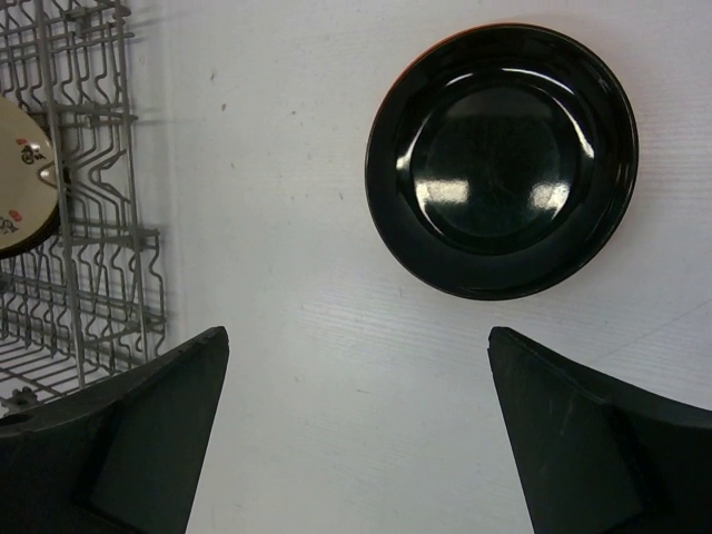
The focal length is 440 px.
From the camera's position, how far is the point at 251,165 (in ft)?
1.140

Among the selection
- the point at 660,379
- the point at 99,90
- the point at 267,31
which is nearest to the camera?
the point at 660,379

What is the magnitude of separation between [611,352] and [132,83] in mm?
439

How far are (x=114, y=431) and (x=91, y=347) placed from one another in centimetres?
48.6

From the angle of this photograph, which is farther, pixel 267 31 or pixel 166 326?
pixel 166 326

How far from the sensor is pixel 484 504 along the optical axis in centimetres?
29.8

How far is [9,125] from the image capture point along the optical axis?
0.417 m

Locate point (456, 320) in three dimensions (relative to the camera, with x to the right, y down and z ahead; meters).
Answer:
(0.062, 0.033, 0.287)

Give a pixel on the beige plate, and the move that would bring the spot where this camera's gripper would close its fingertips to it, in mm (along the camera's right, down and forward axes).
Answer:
(20, 178), offset (-336, -114, 280)

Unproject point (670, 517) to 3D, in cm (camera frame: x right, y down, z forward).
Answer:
(4.7, 3.8, 6.6)

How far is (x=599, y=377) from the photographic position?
0.096 metres

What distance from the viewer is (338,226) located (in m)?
0.318

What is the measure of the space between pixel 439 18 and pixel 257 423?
1.135 ft

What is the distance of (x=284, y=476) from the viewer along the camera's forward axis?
38.6cm

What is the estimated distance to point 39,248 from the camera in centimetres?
50.5

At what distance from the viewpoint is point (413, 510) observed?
0.326 m

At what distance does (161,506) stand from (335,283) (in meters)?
0.233

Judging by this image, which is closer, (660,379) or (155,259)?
(660,379)
